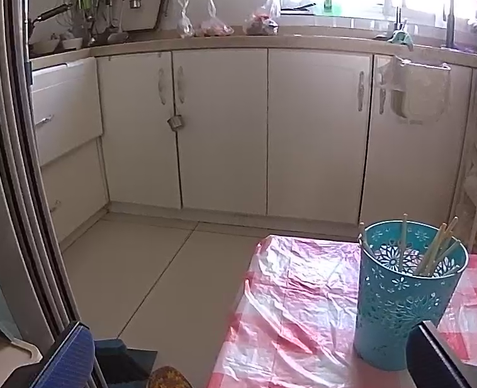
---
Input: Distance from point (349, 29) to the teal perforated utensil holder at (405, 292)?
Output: About 1.63m.
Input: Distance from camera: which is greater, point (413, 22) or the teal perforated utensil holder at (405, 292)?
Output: Farther: point (413, 22)
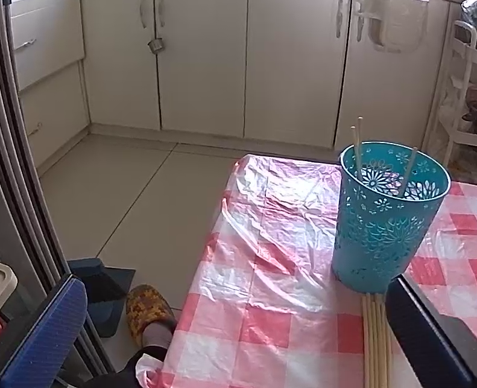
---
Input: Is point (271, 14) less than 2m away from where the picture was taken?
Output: Yes
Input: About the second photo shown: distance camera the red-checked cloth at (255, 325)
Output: Looks like 0.40m.
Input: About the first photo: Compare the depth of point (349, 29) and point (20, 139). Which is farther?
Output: The more distant is point (349, 29).
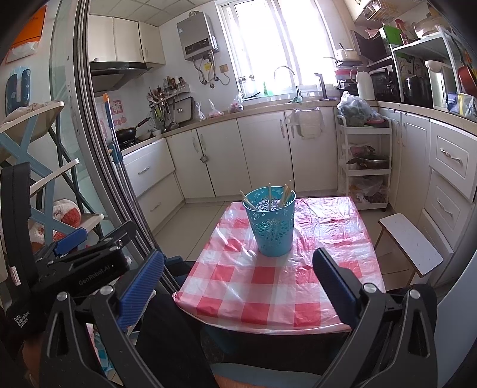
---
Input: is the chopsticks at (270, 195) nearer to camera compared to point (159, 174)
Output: Yes
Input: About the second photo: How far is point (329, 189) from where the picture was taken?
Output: Looks like 0.63m.
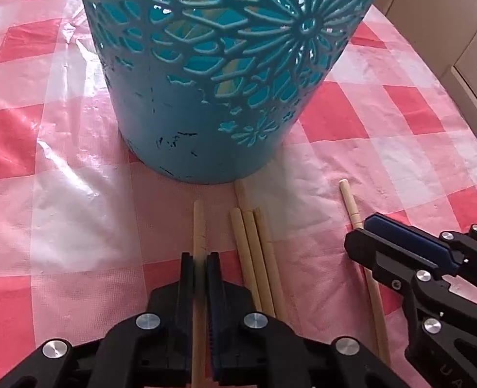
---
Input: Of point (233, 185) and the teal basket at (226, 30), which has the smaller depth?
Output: The teal basket at (226, 30) is closer.
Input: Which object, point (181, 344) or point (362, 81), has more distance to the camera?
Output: My answer is point (362, 81).
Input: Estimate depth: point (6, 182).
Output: The depth is 0.13m.
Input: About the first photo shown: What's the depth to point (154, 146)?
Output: Close to 1.57m.
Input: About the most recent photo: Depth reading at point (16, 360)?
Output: About 0.09m from the camera.
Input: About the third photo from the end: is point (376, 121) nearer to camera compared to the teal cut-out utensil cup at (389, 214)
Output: No
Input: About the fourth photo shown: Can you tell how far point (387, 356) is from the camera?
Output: 0.13m from the camera.
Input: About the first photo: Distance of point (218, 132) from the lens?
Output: I'd say 1.48m.
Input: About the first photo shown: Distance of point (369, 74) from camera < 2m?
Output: Yes
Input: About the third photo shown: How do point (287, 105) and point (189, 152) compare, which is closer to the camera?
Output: Point (287, 105) is nearer.
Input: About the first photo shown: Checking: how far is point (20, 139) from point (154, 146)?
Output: ~1.17m
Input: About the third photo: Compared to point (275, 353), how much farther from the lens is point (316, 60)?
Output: It's 0.79m farther away.
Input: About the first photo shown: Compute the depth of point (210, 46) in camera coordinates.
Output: Close to 1.35m.
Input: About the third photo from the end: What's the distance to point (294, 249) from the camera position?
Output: 0.51m from the camera.
